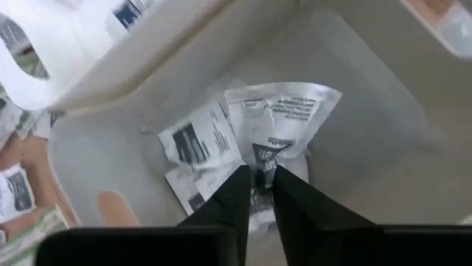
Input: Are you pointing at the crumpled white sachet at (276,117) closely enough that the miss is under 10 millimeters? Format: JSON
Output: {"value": false}
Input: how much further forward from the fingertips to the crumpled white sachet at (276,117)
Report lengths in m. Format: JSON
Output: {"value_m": 0.009}
